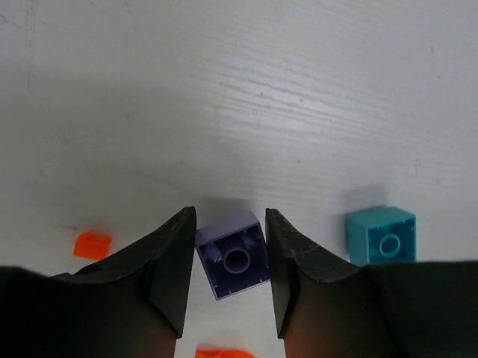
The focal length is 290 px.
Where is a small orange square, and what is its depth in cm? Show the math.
Location: (92, 245)
Edge pixels: (76, 241), (108, 249)
Size in the image = sqrt((108 - 76)^2 + (249 - 241)^2) = 33 px
Actual size: about 1.6 cm
Distance from the camera = focal length * actual size / size in the image = 290 * 1.6 / 33 = 14.1 cm
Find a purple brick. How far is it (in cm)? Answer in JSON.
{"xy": [231, 249], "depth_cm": 12.9}
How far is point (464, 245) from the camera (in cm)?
20.1
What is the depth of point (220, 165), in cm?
15.8
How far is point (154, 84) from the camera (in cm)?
14.4
